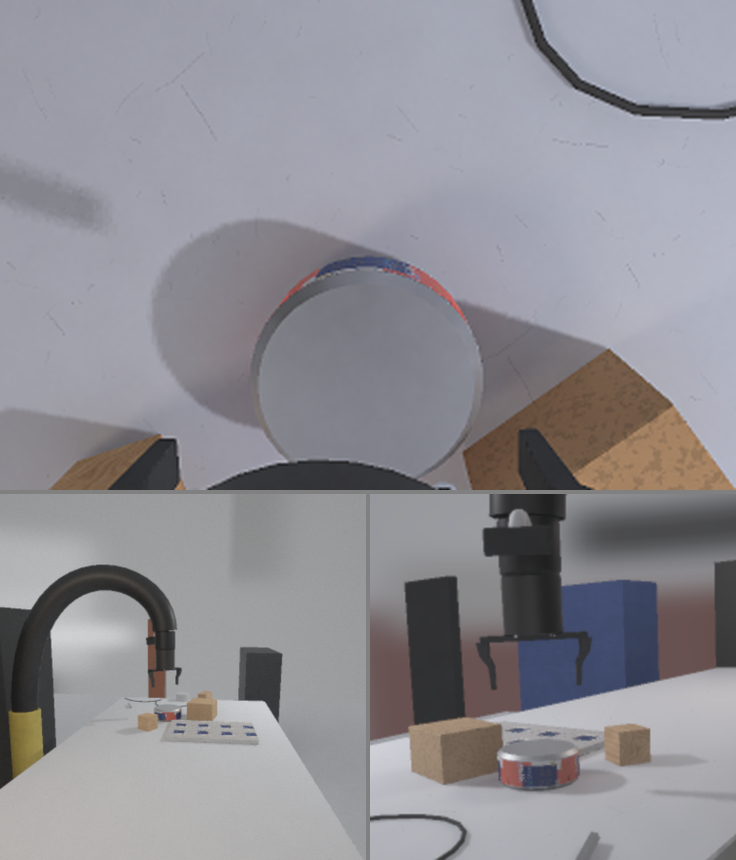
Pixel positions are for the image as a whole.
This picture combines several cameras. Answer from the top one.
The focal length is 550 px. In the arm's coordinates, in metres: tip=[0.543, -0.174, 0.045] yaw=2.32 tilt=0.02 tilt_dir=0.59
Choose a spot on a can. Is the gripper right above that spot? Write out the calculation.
Can: at (368, 367)
Spot straight below the gripper: (360, 357)
Gap right in the image ≈ 0.003 m
Gap up in the image ≈ -0.004 m
Image right, in the arm's axes = (cos(yaw), sin(yaw)) = (cos(2.32), sin(2.32)) = (-0.681, 0.732)
Image up, in the arm's axes = (-sin(yaw), cos(yaw)) = (-0.732, -0.681)
Move = gap right × image right + gap up × image up = 0.003 × (-0.681, 0.732) + (-0.004) × (-0.732, -0.681) = (0.001, 0.005) m
Target = tip + move = (0.543, -0.174) + (0.001, 0.005) = (0.544, -0.169) m
Distance to move = √(0.001² + 0.005²) = 0.005 m
Lined up (within 0.02 m)? 0.005 < 0.02, so yes
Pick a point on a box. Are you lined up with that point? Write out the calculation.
Box: at (627, 464)
Spot straight below the gripper: (360, 357)
Gap right in the image ≈ 0.088 m
Gap up in the image ≈ -0.033 m
Image right, in the arm's axes = (cos(yaw), sin(yaw)) = (cos(2.32), sin(2.32)) = (-0.681, 0.732)
Image up, in the arm's axes = (-sin(yaw), cos(yaw)) = (-0.732, -0.681)
Move = gap right × image right + gap up × image up = 0.088 × (-0.681, 0.732) + (-0.033) × (-0.732, -0.681) = (-0.036, 0.087) m
Target = tip + move = (0.543, -0.174) + (-0.036, 0.087) = (0.507, -0.087) m
Distance to move = √((-0.036)² + 0.087²) = 0.094 m
Lined up (within 0.02 m)? 0.094 ≥ 0.02, so no
